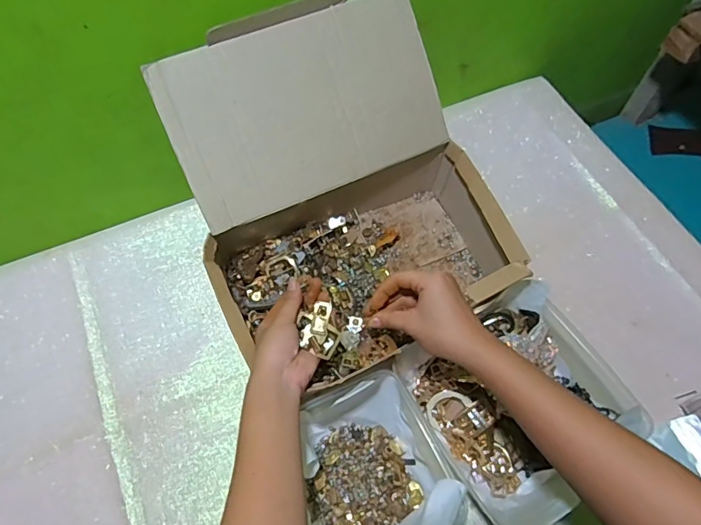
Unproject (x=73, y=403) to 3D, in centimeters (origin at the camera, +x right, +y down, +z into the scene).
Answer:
(-33.0, 16.8, 56.0)

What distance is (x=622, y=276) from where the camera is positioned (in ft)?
2.129

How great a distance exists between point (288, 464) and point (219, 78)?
39.8cm

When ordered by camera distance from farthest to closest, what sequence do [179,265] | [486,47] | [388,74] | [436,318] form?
[486,47] → [179,265] → [388,74] → [436,318]

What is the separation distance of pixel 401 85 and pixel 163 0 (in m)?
0.274

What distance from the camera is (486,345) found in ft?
1.382

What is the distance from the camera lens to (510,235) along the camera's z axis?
55.3 centimetres

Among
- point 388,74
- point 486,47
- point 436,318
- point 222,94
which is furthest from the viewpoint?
point 486,47

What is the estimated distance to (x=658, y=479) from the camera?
350 millimetres

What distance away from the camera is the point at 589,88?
90.1cm

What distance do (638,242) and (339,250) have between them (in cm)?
39.4

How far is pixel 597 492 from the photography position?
0.363 metres

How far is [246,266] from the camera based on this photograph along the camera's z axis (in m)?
0.607

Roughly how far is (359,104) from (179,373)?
389 mm

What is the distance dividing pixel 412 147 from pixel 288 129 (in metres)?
0.155

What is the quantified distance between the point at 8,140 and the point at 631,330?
0.767 meters

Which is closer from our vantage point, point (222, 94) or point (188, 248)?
point (222, 94)

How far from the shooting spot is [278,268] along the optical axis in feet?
1.984

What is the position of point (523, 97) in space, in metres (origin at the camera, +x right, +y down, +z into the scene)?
(0.275, -0.265, 0.800)

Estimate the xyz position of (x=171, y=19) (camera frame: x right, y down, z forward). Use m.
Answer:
(-0.183, -0.248, 0.490)

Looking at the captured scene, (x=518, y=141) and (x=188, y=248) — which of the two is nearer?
(x=188, y=248)

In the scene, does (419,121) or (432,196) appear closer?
(419,121)

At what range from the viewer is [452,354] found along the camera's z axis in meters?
0.430
